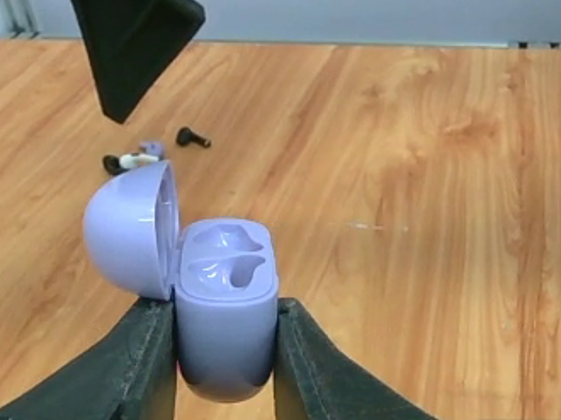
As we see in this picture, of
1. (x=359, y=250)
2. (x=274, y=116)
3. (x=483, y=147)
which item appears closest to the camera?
(x=359, y=250)

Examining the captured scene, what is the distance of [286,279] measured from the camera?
43.2 cm

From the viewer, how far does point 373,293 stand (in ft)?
1.365

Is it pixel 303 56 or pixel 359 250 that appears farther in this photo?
pixel 303 56

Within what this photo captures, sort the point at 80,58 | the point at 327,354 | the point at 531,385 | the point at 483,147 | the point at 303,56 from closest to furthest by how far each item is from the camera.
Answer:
the point at 327,354 < the point at 531,385 < the point at 483,147 < the point at 303,56 < the point at 80,58

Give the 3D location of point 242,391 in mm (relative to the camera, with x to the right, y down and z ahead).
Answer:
(-8, 35, 129)

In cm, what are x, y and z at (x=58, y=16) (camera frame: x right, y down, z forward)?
(-30.7, -26.7, 89.9)

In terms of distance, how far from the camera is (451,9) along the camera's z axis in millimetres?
754

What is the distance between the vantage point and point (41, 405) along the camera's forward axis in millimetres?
80

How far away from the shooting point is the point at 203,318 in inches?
4.75

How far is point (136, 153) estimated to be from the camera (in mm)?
547

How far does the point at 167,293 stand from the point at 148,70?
22.8cm

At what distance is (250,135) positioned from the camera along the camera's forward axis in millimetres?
581

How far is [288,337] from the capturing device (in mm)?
114

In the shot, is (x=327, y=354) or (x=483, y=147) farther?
(x=483, y=147)

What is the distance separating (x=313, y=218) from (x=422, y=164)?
103 millimetres

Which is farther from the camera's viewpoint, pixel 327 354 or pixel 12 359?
pixel 12 359

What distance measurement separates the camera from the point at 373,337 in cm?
38.8

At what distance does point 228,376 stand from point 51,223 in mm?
416

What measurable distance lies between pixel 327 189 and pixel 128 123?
0.221 meters

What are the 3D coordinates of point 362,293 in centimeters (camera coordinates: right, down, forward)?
(5.0, 5.2, 41.7)

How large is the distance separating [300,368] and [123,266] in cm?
4.2

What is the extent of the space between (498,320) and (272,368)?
0.289 metres
